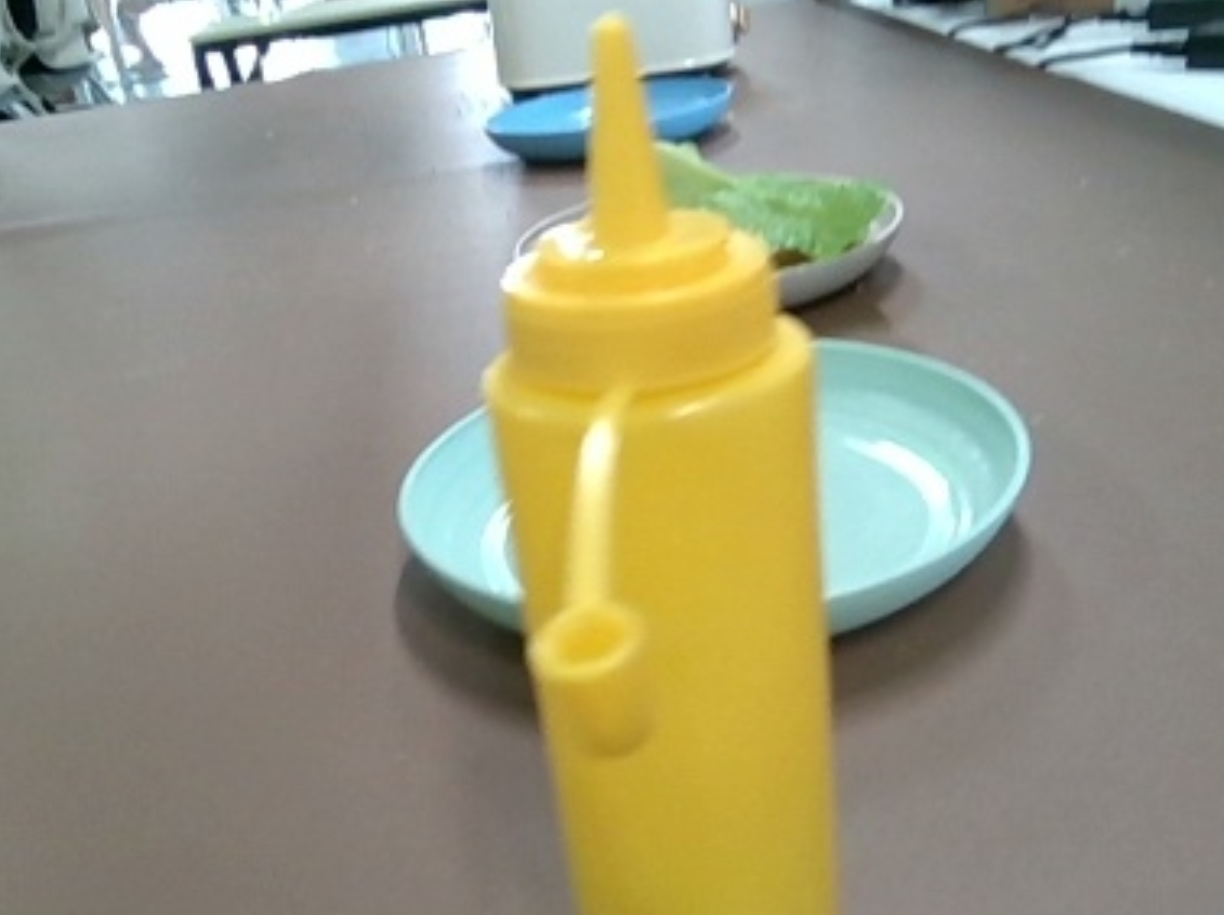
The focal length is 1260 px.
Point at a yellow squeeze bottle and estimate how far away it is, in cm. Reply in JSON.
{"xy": [654, 378], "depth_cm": 16.0}
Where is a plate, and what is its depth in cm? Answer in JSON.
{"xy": [920, 446], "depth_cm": 42.0}
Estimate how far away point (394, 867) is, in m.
0.291
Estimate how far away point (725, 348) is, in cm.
16.1
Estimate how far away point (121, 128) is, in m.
1.444
